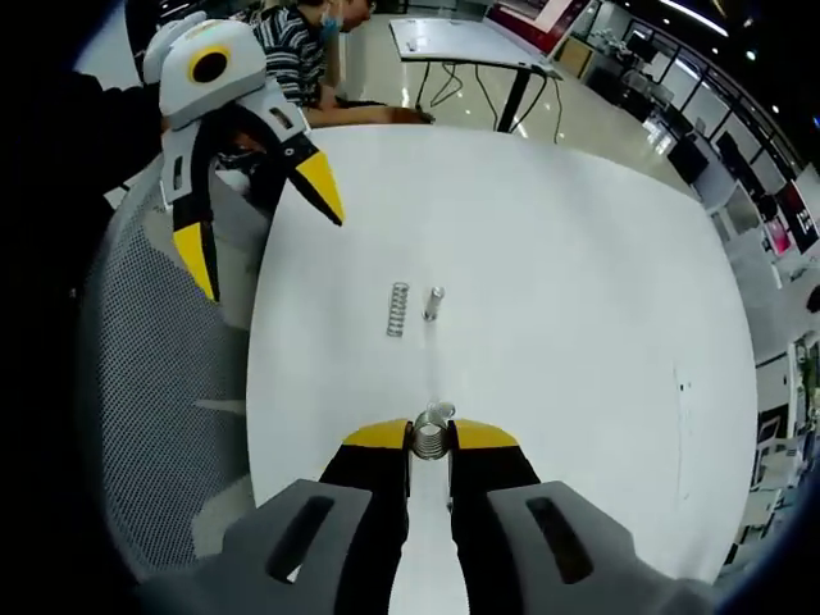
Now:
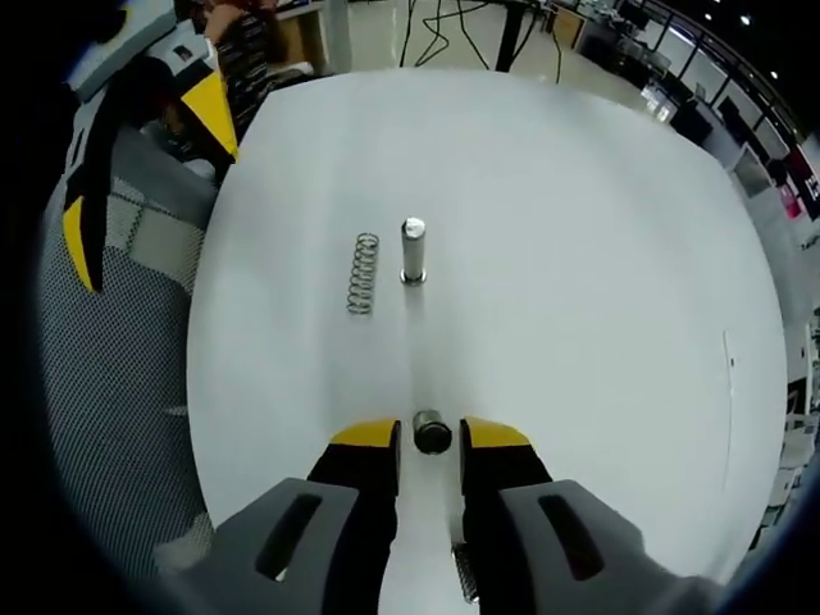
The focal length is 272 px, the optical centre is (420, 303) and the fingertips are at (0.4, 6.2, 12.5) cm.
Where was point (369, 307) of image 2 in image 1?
[401, 332]
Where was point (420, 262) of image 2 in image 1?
[438, 307]
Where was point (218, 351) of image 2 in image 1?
[280, 360]
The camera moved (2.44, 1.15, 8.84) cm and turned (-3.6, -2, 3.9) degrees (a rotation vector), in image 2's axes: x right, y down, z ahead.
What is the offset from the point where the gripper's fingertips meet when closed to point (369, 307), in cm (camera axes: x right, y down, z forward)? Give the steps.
Match in image 1: (401, 332)
Lens distortion: small
With the camera's turn undone = (401, 332) rotated by (3.6, 2, -3.9) degrees = (412, 316)
Disparity in x = 412 - 369 = 43 px
Pixels from centre = 412 - 420 = -8 px
Depth = (focal length * move right - pixels from centre * move ahead) / disparity = (272 * 2.44 - (-8) * 8.84) / 43 = (663.68 - (-70.72)) / 43 = 734.4 / 43 = 17.1 cm
Right of the camera = (x - centre x) * depth / focal length = (369 - 420) * 17.1 / 272 = -3.2 cm
Down from the camera = (y - centre y) * depth / focal length = (307 - 303) * 17.1 / 272 = 0.3 cm
From the fingertips = (right, down, depth) - fingertips = (-3.2, 0.3, 17.1) - (0.4, 6.2, 12.5) = (-3.6, -5.9, 4.6) cm
If I closed now, would that point be between the fingertips? no
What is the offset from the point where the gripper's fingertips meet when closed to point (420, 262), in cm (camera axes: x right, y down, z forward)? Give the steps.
Match in image 1: (438, 307)
Lens distortion: small
With the camera's turn undone = (438, 307) rotated by (3.6, 2, -3.9) degrees = (447, 288)
Disparity in x = 447 - 420 = 27 px
Pixels from centre = 447 - 420 = 27 px
Depth = (focal length * move right - pixels from centre * move ahead) / disparity = (272 * 2.44 - 27 * 8.84) / 27 = (663.68 - 238.68) / 27 = 425 / 27 = 15.7 cm
Right of the camera = (x - centre x) * depth / focal length = (420 - 420) * 15.7 / 272 = 0.0 cm
Down from the camera = (y - centre y) * depth / focal length = (262 - 303) * 15.7 / 272 = -2.4 cm
From the fingertips = (right, down, depth) - fingertips = (0.0, -2.4, 15.7) - (0.4, 6.2, 12.5) = (-0.4, -8.6, 3.2) cm
If I closed now, would that point be between the fingertips? no
